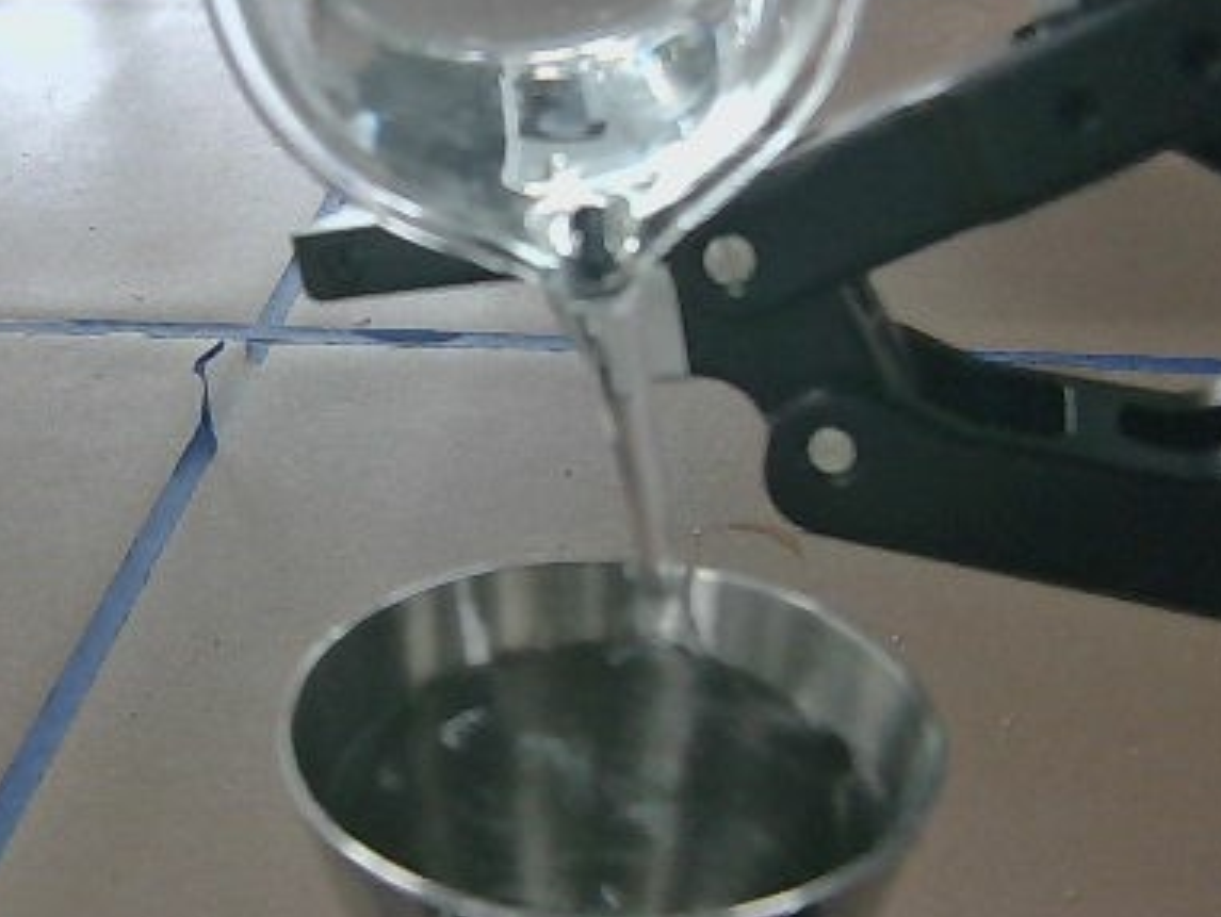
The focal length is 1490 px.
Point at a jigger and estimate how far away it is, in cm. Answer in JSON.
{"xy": [612, 857], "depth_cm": 18.3}
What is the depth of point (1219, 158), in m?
0.121
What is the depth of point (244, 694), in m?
0.401
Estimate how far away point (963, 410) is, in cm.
14.0
